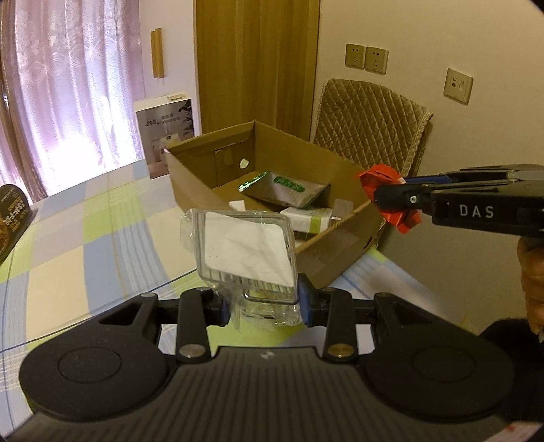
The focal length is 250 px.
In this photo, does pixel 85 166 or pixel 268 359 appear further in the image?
pixel 85 166

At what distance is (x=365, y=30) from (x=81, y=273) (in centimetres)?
103.1

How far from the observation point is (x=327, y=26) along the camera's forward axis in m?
0.745

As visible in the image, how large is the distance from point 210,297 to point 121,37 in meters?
1.508

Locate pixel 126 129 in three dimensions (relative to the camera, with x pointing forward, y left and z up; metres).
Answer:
(1.267, 0.828, 0.512)

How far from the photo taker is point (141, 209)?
19.35 inches

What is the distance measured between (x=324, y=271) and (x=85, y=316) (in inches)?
14.21

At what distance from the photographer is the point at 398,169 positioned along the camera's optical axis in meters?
0.708

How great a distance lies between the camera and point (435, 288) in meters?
0.824

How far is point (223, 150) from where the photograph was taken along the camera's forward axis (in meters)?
0.514

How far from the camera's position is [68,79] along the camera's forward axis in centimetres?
89.5

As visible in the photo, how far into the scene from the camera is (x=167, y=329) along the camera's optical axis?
11.56 inches

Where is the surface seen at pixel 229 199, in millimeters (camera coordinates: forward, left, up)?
(525, 79, 36)

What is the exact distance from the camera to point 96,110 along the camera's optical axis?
3.597 ft

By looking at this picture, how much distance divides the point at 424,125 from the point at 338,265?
54.4 centimetres

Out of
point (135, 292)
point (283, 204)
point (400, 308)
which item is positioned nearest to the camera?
point (400, 308)

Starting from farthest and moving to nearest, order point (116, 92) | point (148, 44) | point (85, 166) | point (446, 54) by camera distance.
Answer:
point (85, 166) > point (116, 92) > point (148, 44) > point (446, 54)

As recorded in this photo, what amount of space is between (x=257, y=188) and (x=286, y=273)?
36.8 centimetres

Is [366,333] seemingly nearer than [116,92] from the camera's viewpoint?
Yes

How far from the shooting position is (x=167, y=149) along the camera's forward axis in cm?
43.0

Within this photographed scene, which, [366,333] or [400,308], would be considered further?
[366,333]

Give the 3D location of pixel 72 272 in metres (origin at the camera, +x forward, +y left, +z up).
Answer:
(0.350, 0.350, -0.101)

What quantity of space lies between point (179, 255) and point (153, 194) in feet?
0.682
